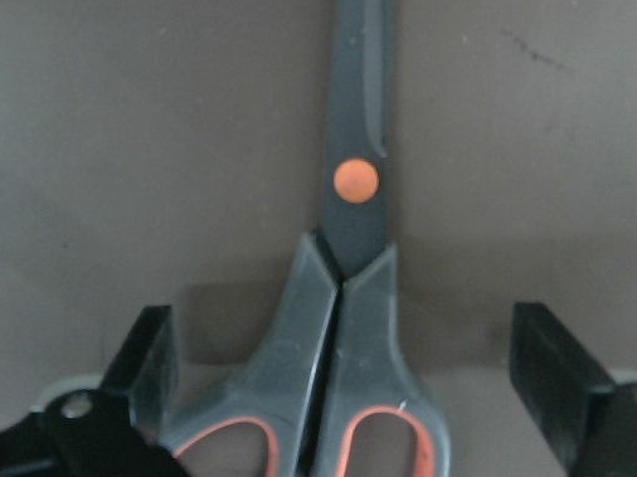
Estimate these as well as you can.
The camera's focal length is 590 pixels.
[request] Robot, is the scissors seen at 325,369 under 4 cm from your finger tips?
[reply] yep
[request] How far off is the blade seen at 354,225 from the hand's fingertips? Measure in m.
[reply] 0.035
